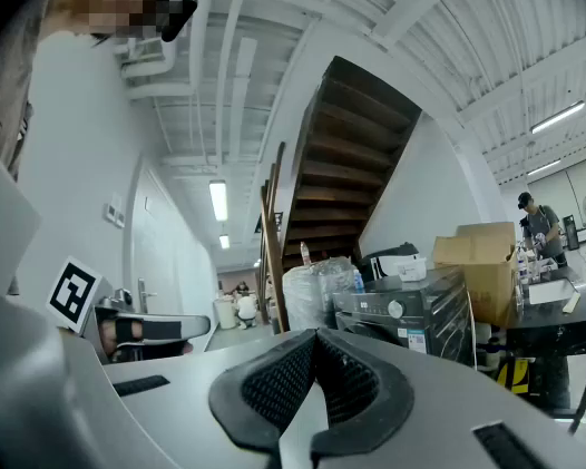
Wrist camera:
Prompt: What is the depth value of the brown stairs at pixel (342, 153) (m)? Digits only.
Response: 1.539

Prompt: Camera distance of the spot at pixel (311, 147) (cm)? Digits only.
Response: 142.3

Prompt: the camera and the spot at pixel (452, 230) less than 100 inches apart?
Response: yes

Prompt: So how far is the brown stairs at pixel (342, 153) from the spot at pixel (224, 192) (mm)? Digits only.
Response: 1581

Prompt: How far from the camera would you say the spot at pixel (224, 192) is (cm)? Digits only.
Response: 222.6

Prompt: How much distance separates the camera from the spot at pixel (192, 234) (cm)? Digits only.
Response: 301.2

